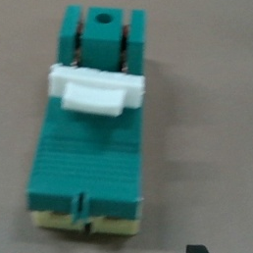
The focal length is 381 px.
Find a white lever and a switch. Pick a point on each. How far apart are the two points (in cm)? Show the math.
White lever: at (97, 89), depth: about 15.1 cm
Switch: at (87, 149), depth: about 15.4 cm
Gap across the image: about 2.4 cm
Depth gap = 15.4 - 15.1 = 0.3 cm
Distance = sqrt(gap across the image^2 + depth gap^2) = sqrt(2.4^2 + 0.3^2) = 2.4 cm
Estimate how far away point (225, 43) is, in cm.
25.1
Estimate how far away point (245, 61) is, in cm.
24.0
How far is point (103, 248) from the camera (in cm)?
15.8
